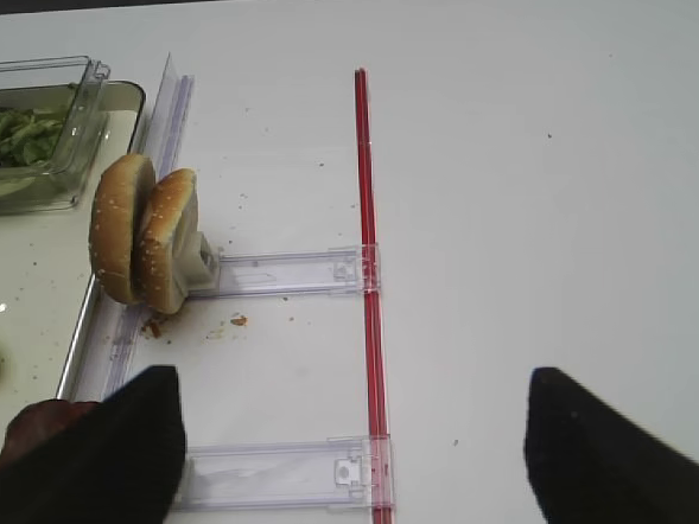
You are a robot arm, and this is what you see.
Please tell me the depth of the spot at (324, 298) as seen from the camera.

15.6 inches

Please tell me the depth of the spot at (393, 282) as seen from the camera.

15.8 inches

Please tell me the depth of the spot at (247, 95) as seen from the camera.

20.8 inches

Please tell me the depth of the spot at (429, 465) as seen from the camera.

12.9 inches

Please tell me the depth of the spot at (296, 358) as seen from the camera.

14.6 inches

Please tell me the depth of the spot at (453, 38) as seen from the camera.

22.1 inches

